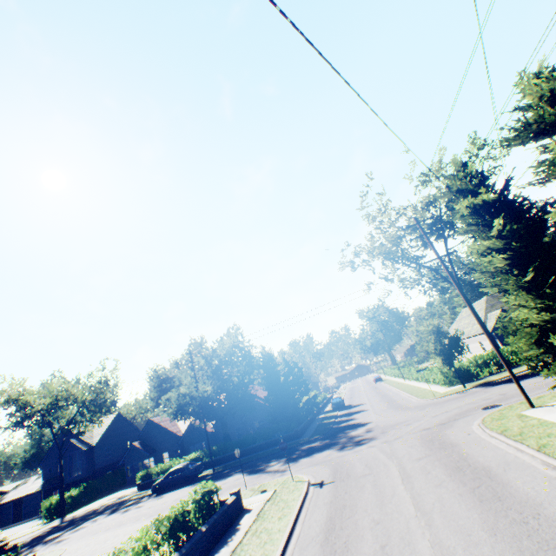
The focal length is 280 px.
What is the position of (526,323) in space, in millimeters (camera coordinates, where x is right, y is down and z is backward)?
(11501, 2115, -12891)

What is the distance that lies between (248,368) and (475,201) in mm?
31951

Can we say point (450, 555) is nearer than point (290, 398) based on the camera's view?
Yes

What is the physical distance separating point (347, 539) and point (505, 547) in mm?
4251

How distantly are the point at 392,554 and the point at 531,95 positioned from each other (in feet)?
45.6

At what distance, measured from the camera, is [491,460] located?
1007 centimetres

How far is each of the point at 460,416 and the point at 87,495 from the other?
157 ft

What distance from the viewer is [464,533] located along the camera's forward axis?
6.91m

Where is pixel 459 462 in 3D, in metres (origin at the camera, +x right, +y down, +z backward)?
(7.04, 7.17, -10.80)

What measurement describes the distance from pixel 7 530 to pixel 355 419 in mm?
51415

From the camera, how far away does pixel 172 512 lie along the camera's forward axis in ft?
37.2

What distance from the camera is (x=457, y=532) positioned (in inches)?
278

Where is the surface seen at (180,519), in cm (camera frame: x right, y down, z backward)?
(-371, 915, -1055)

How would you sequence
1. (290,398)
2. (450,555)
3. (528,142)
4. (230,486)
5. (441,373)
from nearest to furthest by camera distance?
(450,555)
(528,142)
(230,486)
(441,373)
(290,398)

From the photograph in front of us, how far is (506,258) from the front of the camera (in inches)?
491

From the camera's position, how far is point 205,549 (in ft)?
34.7

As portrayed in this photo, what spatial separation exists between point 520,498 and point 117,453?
191ft

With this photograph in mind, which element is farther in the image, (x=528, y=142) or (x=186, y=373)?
(x=186, y=373)

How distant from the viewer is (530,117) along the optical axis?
9031 millimetres

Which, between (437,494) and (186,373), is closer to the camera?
(437,494)

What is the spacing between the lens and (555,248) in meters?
11.6

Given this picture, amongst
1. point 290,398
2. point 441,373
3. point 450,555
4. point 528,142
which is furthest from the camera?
point 290,398

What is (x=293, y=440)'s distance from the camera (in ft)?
93.5
